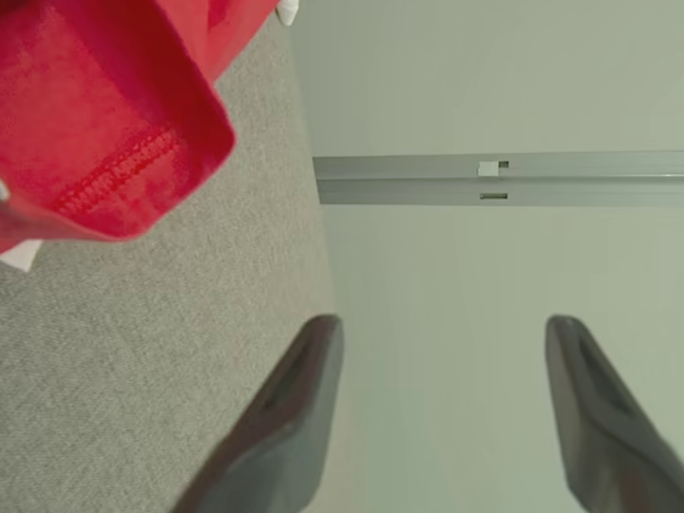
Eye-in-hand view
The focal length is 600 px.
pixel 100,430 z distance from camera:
8 inches
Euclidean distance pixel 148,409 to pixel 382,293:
25 inches
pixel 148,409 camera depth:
9 inches
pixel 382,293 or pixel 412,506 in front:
pixel 382,293
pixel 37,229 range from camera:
5 inches
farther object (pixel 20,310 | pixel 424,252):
pixel 424,252
